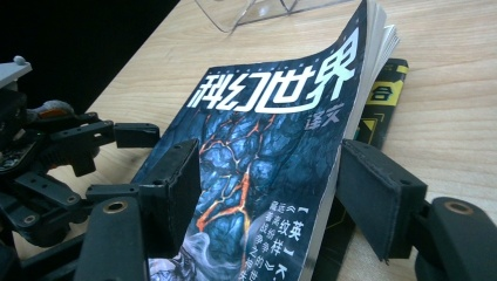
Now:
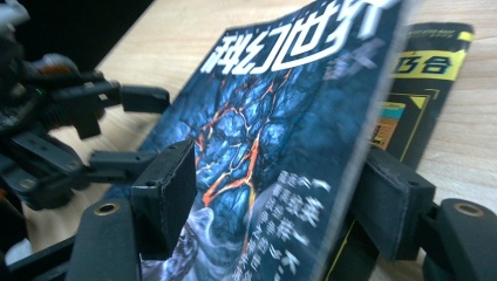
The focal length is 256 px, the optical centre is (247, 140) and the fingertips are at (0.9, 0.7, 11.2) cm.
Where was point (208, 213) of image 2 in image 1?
[203, 237]
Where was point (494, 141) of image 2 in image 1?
[426, 153]
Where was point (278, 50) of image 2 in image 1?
[260, 94]
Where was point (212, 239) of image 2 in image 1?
[210, 260]
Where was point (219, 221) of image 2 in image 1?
[216, 245]
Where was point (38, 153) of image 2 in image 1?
[38, 191]
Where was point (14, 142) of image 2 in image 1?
[17, 182]
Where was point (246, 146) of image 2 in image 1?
[237, 178]
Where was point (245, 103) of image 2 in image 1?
[231, 138]
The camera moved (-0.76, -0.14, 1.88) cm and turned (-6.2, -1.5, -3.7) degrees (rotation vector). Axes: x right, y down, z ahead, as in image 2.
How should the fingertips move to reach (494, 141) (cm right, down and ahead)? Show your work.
Match in image 1: (426, 153)
Lens distortion: small
Corrected for the turn = (426, 153) rotated by (6.2, 1.5, 3.7) degrees = (435, 137)
Disparity in x = 435 - 494 = -59 px
Pixels from centre = 435 - 247 = 188 px
Depth = (focal length × move right - pixels from centre × move ahead) / disparity = (256 × (-0.76) - 188 × 1.88) / (-59) = (-194.56 - 353.44) / (-59) = -548 / (-59) = 9.3 cm
Right of the camera = (x - centre x) × depth / focal length = (494 - 247) × 9.3 / 256 = 9.0 cm
Down from the camera = (y - centre y) × depth / focal length = (141 - 140) × 9.3 / 256 = 0.0 cm
From the fingertips = (right, down, depth) - fingertips = (9.0, 0.0, 9.3) - (0.9, 0.7, 11.2) = (8.1, -0.7, -1.9) cm
Between the fingers? no
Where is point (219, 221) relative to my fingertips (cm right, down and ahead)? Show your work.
Match in image 1: (216, 245)
Lens distortion: small
Corrected for the turn = (216, 245) rotated by (6.2, 1.5, 3.7) degrees = (218, 212)
Disparity in y = 212 - 221 = -9 px, too small to triangulate
Depth by eye ≈ 12.4 cm
Right of the camera = (x - centre x) × depth / focal length = (219 - 247) × 12.4 / 256 = -1.4 cm
Down from the camera = (y - centre y) × depth / focal length = (221 - 140) × 12.4 / 256 = 3.9 cm
From the fingertips = (right, down, depth) - fingertips = (-1.4, 3.9, 12.4) - (0.9, 0.7, 11.2) = (-2.3, 3.2, 1.2) cm
Between the fingers? no
